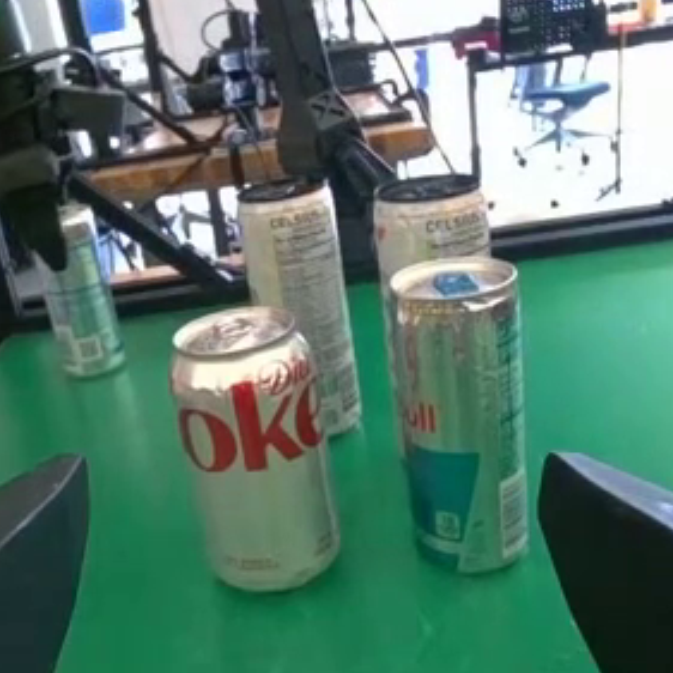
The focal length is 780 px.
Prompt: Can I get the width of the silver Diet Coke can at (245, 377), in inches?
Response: 2.4 inches.

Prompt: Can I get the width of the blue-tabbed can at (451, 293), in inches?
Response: 2.0 inches.

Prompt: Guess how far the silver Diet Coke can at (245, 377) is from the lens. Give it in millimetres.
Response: 328 millimetres.

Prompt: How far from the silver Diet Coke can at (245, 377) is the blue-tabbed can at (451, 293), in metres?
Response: 0.091 metres.

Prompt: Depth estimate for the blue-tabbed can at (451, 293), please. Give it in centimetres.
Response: 31.8 centimetres.

